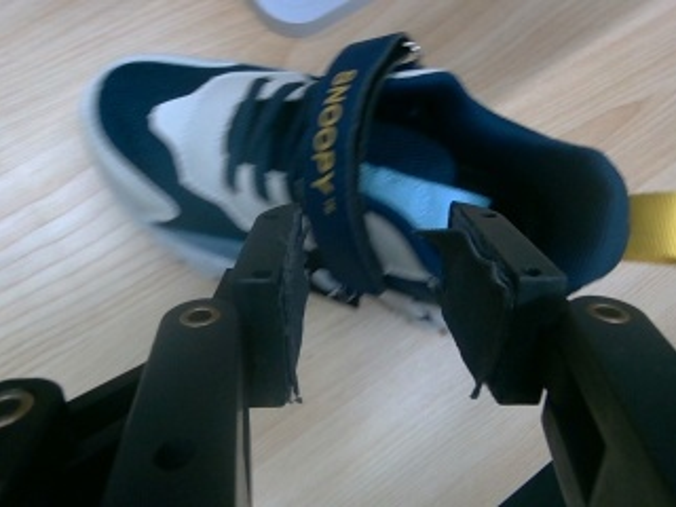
> Is it more than 600 mm from the camera to the point at [478, 94]? Answer yes or no.
No.
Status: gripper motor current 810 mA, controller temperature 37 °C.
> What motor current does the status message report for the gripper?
810 mA
> Quick sanity check: the navy strap reading SNOOPY @ [336, 159] more than 74 mm out from the camera? Answer yes or no.
Yes.
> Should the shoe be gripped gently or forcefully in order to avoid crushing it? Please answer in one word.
Gently
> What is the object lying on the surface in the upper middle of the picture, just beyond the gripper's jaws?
It is a navy and white shoe.
> Tell me if the point at [265, 26] is nearer to the camera than 100 mm. Answer yes or no.
No.
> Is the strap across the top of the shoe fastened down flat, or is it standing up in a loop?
Standing up in a loop.
